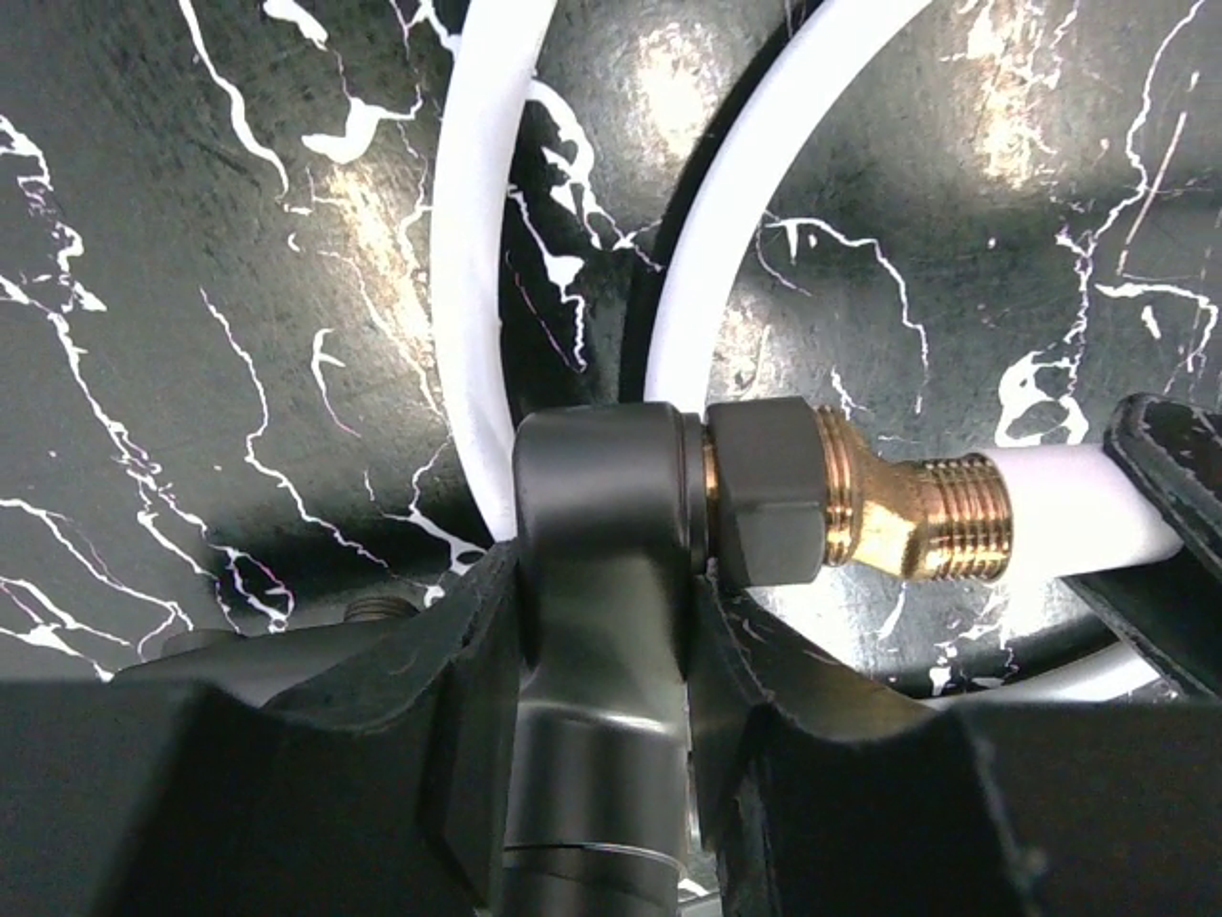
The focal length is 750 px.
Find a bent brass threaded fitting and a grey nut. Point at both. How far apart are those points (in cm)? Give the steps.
Bent brass threaded fitting: pixel (919, 520), depth ≈ 11.3 cm
Grey nut: pixel (766, 440), depth ≈ 10.7 cm
Offset in the image plane ≈ 2.7 cm
Depth offset = 11.3 − 10.7 = 0.6 cm
Straight-line distance = √(offset in the image plane² + depth offset²) = √(2.7² + 0.6²) = 2.8 cm
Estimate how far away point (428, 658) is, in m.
0.088
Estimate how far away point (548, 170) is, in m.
0.153
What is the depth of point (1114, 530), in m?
0.113
